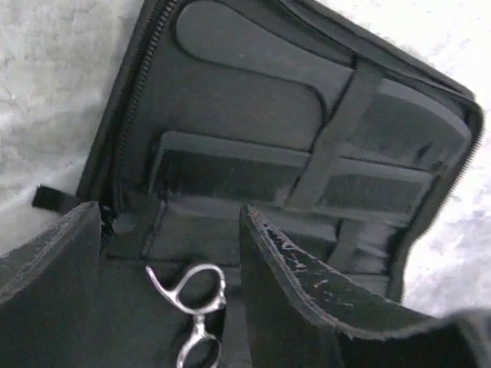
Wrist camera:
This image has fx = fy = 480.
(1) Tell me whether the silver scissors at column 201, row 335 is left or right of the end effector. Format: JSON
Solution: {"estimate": "right"}
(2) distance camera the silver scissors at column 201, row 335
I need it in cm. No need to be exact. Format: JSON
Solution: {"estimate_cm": 21}
